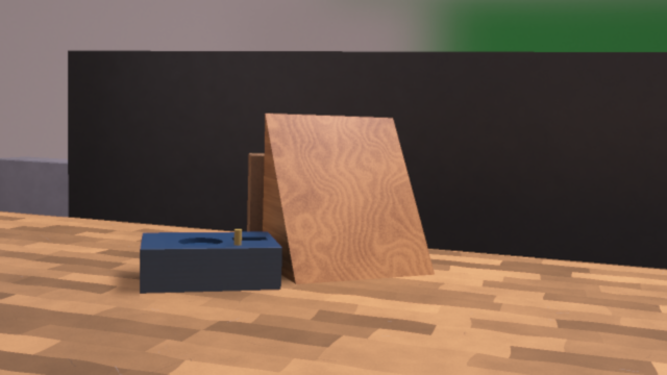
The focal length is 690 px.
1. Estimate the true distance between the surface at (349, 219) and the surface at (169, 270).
Around 6.3 inches.
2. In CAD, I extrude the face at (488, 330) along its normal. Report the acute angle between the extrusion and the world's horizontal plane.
Around 90 deg.
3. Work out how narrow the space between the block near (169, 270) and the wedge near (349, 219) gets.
Around 0.2 inches.
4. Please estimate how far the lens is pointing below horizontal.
Around 6 deg.
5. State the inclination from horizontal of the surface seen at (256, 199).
Around 90 deg.
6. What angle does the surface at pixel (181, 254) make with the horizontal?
Around 89 deg.
